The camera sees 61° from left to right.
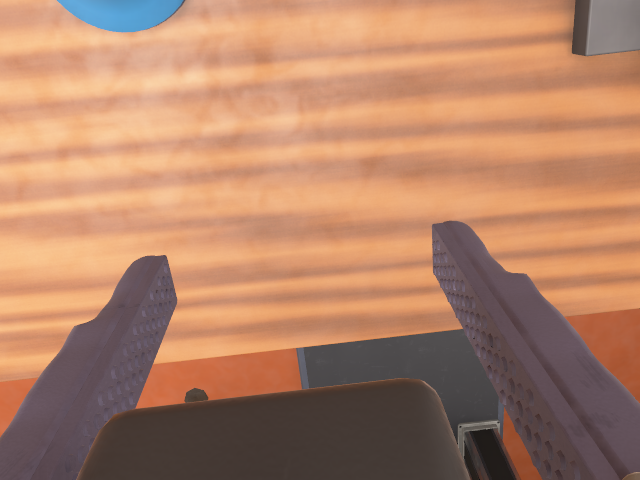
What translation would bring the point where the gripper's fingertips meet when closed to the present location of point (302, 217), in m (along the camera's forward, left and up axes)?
(0.320, 0.010, 0.028)

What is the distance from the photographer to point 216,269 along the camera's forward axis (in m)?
0.506

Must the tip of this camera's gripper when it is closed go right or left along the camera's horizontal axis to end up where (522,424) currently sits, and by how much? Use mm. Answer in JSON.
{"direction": "right", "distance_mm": 44}

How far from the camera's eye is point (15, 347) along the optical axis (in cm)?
53.0

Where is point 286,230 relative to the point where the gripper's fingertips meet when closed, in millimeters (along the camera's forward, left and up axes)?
(325, 25, 16)

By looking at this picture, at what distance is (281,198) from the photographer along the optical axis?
18.92 inches

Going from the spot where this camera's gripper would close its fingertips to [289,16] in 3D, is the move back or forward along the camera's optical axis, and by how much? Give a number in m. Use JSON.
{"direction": "forward", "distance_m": 0.253}

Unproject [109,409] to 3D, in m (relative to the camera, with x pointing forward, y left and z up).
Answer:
(0.110, 0.043, -0.034)

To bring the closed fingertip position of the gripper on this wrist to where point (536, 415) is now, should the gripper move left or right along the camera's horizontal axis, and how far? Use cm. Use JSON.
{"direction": "right", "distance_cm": 4.3}

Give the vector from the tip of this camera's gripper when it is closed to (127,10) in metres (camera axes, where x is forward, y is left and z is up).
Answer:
(0.223, 0.134, 0.174)

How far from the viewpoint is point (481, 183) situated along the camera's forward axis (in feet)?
1.585

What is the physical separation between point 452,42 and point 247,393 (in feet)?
4.368

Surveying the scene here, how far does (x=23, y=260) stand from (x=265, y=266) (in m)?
0.220

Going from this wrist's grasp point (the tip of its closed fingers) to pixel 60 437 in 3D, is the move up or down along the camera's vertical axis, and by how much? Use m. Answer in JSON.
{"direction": "down", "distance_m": 0.027}

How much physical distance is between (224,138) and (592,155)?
0.322m

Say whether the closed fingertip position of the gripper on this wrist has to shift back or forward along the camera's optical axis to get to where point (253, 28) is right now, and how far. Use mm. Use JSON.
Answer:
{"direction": "forward", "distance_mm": 256}

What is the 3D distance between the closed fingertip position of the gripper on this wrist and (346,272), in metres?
0.347

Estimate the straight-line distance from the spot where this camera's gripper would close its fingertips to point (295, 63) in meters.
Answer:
0.307

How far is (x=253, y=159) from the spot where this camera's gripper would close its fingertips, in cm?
31.1

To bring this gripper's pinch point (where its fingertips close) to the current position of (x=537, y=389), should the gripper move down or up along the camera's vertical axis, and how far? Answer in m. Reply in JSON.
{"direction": "down", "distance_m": 0.019}
